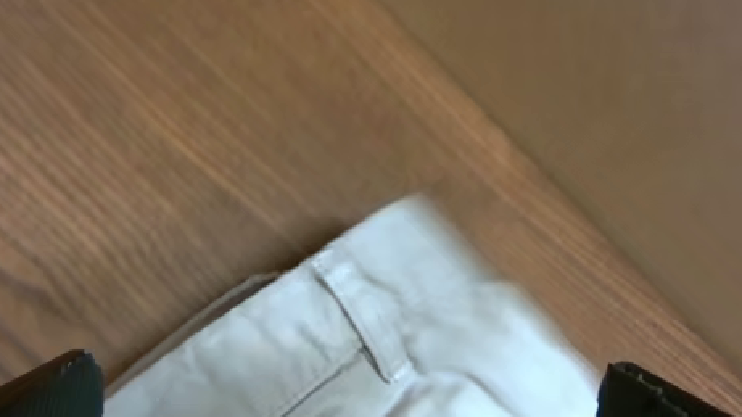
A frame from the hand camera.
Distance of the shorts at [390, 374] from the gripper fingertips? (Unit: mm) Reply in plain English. The gap from the gripper tips to the shorts is around 150 mm.
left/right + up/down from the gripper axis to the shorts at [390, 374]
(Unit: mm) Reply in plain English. In the gripper frame, pointing the fingers straight at the shorts at [390, 374] calls for a shift of 17 mm to the right and 103 mm down.
